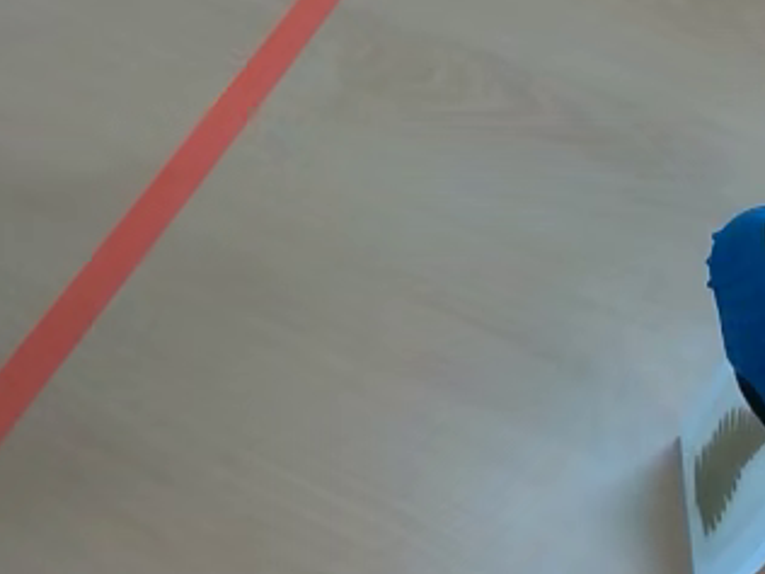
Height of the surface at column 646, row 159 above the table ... 0 millimeters
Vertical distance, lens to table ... 335 millimeters
